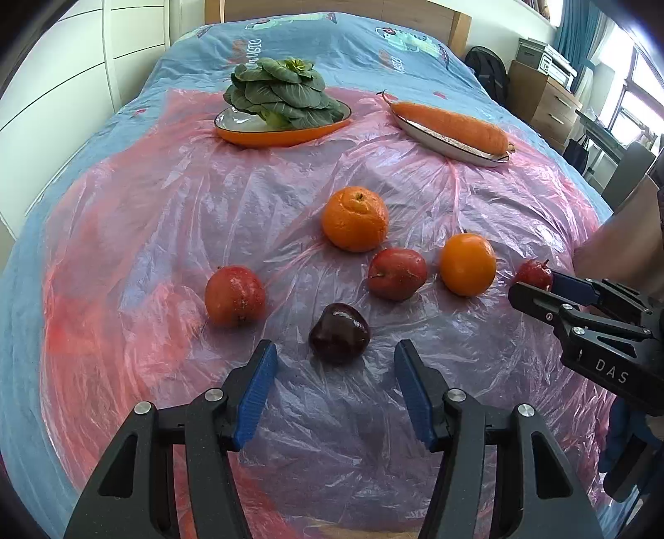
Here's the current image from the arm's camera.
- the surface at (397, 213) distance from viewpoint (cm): 18.4
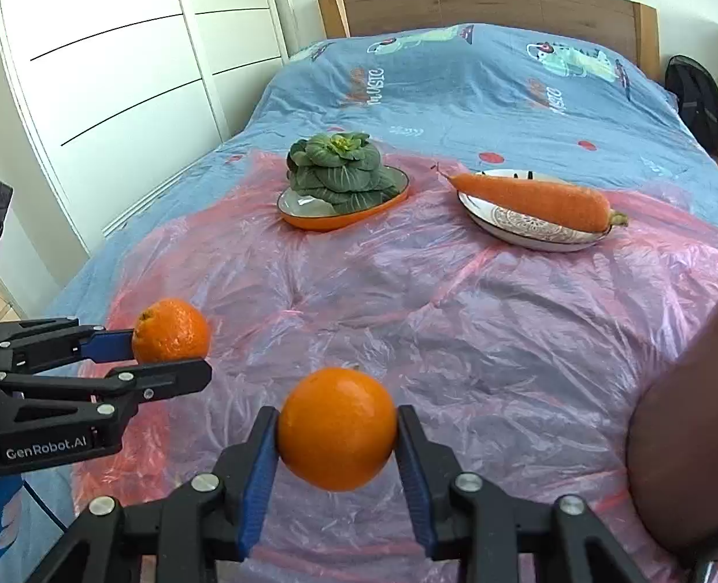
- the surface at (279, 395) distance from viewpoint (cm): 23.9
